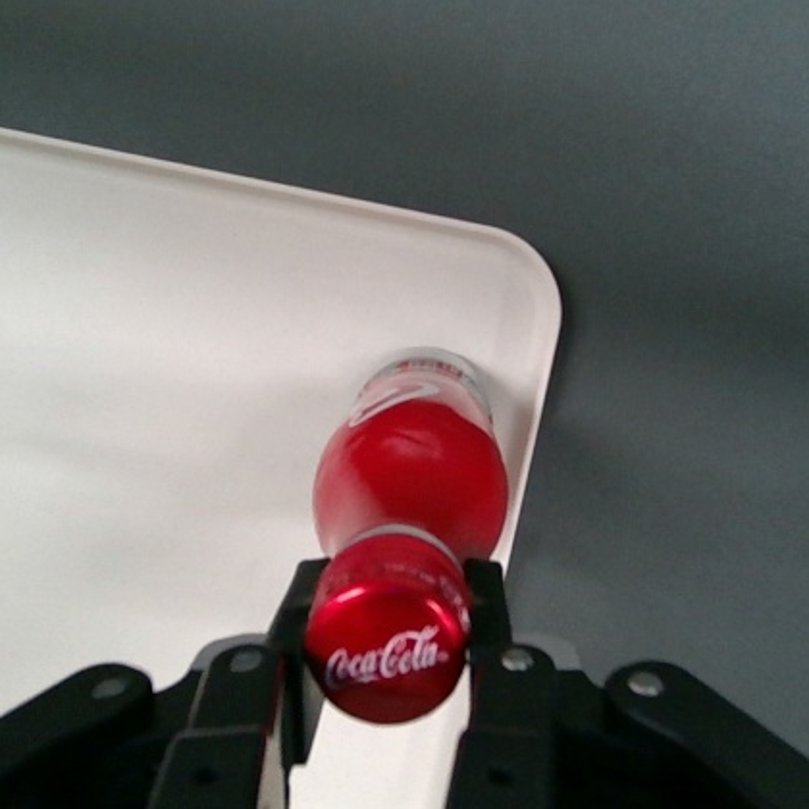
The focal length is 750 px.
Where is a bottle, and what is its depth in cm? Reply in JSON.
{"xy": [413, 482], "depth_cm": 17.1}
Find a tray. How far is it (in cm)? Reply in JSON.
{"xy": [91, 357], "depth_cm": 31.2}
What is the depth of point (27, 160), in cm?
31.3
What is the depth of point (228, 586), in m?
0.31
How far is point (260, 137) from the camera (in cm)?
31.0
